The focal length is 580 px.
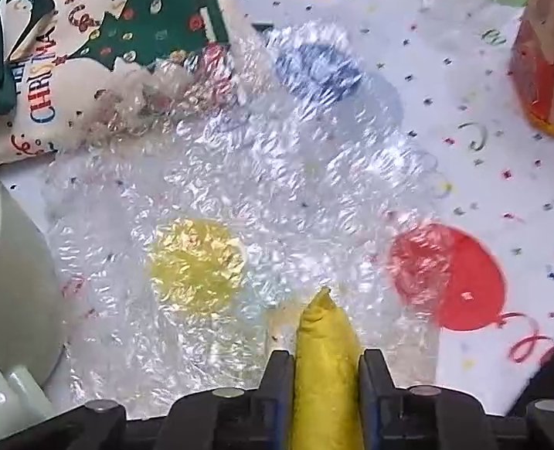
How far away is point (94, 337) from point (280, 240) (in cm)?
8.6

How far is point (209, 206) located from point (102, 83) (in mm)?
79

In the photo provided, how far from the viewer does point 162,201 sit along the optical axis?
0.833 ft

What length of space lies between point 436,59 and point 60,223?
0.20m

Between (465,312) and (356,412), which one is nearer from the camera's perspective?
(356,412)

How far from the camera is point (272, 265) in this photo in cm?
23.2

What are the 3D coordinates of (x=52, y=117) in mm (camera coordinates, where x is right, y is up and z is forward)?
(-107, 50, 258)

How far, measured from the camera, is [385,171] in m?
0.25

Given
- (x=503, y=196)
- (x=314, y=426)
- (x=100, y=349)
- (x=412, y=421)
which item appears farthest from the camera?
(x=503, y=196)

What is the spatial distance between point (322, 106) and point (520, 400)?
163mm

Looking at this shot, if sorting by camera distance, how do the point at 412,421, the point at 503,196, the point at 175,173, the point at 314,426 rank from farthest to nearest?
the point at 175,173
the point at 503,196
the point at 314,426
the point at 412,421

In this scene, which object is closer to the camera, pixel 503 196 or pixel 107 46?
pixel 503 196

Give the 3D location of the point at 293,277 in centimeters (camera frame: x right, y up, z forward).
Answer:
(0.6, -2.0, 22.8)

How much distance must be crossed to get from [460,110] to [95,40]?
0.18 m

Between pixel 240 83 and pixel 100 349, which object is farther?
pixel 240 83

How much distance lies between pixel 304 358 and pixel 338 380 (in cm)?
1.2

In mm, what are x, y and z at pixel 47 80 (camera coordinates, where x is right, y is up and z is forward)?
(-111, 68, 257)

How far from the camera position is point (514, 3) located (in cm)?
31.2

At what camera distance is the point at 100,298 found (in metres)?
0.23

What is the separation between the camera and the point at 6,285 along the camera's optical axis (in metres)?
0.17

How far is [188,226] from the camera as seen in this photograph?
246 mm

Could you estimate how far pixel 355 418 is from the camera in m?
0.14

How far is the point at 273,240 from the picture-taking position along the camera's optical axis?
0.782 ft
